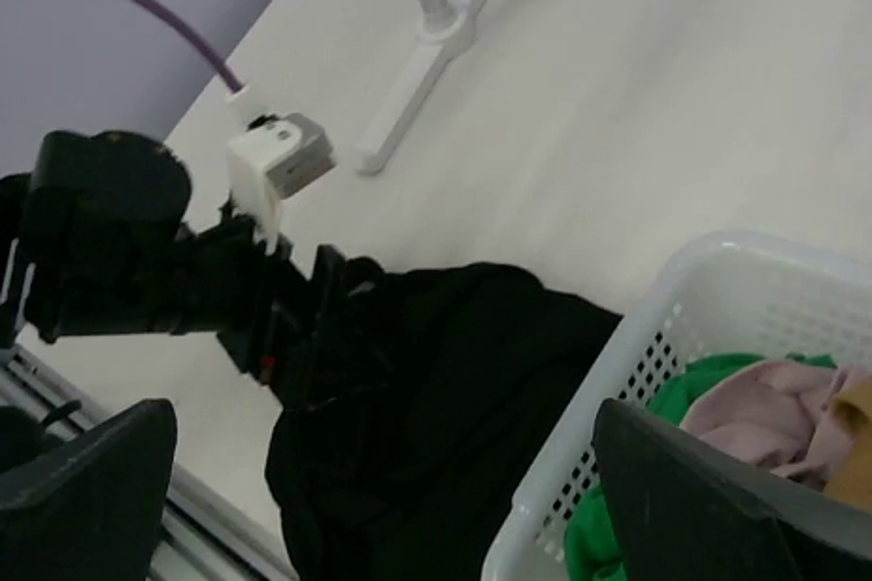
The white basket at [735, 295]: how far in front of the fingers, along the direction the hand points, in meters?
0.203m

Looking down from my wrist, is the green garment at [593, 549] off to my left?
no

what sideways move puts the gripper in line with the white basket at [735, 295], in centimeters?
20.2cm to the right

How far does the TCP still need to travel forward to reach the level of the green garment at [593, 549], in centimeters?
7.5cm

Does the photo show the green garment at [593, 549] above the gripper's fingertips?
no

